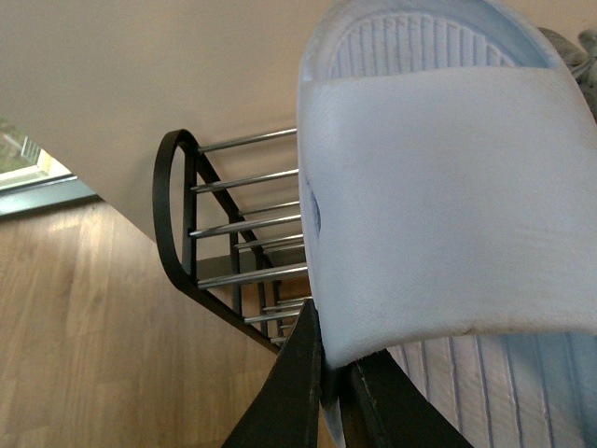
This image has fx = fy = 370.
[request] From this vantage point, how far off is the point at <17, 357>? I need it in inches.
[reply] Close to 36 inches.
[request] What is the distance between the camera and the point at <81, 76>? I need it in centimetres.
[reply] The depth is 35 centimetres.
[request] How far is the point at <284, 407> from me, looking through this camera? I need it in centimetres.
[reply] The camera is 6 centimetres from the point at <284, 407>.
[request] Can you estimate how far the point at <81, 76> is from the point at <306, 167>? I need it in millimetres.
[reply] 356 millimetres
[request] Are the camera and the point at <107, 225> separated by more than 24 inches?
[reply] yes
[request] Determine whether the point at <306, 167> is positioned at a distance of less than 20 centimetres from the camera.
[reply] yes
